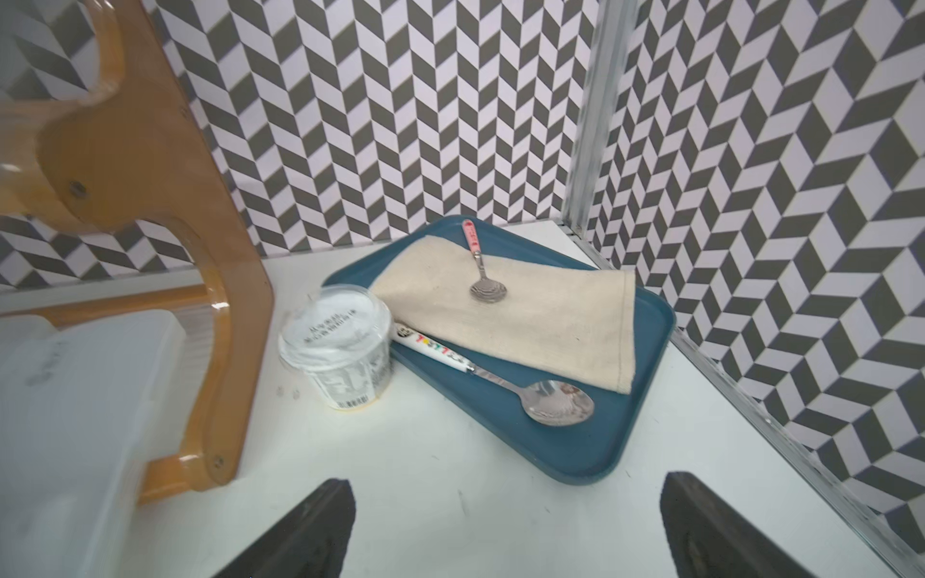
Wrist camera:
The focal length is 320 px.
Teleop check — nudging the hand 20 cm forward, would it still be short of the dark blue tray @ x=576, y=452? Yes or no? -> no
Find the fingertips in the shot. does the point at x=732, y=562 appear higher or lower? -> lower
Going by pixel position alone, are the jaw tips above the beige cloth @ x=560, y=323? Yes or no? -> no
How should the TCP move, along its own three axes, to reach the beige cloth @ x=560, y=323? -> 7.1 cm to the right, 6.2 cm down, 18.9 cm forward
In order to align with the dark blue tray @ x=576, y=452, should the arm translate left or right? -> right
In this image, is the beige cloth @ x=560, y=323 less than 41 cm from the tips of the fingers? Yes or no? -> yes
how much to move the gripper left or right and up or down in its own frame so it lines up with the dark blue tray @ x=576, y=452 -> 6.3 cm to the right, 9.8 cm down
